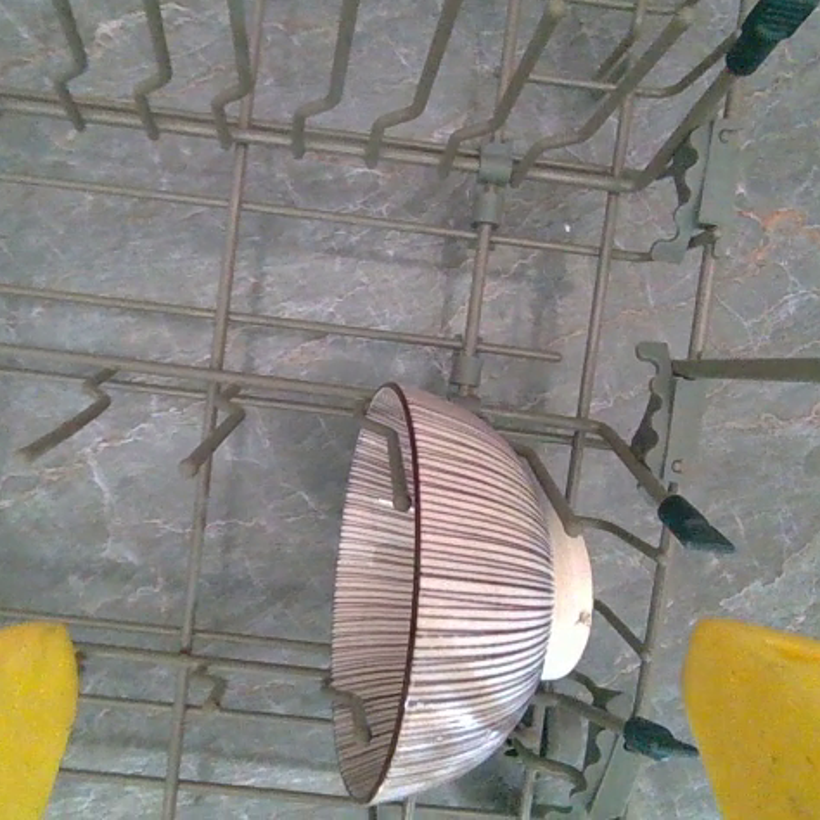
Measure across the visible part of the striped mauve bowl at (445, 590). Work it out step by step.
Physical span ~ 9.0 cm
Edges: (430, 785), (457, 407)
Span in pixels = sqrt((457 - 430)**2 + (785 - 407)**2) = 379 px
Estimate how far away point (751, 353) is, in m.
0.284
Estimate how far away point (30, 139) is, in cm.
26.8
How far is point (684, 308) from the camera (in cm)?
28.2
